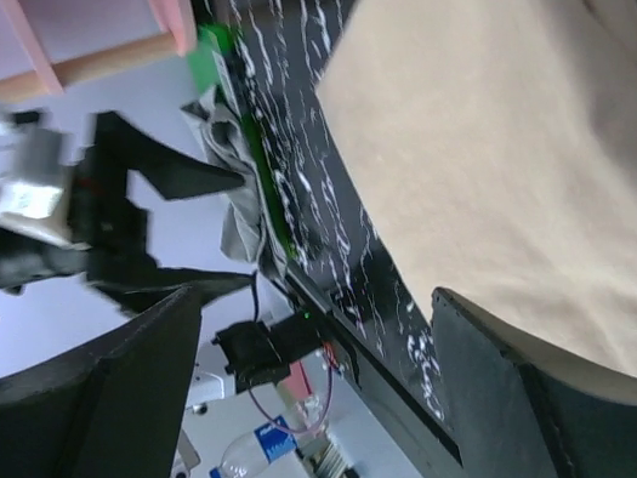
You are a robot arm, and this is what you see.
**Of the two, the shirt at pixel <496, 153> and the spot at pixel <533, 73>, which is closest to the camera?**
The spot at pixel <533, 73>.

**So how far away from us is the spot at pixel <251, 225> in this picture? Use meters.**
0.637 metres.

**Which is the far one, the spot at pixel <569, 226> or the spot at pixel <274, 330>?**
The spot at pixel <274, 330>.

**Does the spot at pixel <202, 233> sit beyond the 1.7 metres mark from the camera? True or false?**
False.

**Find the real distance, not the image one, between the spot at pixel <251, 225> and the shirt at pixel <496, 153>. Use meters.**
0.454 metres.

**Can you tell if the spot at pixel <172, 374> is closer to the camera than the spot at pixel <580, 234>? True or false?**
True.

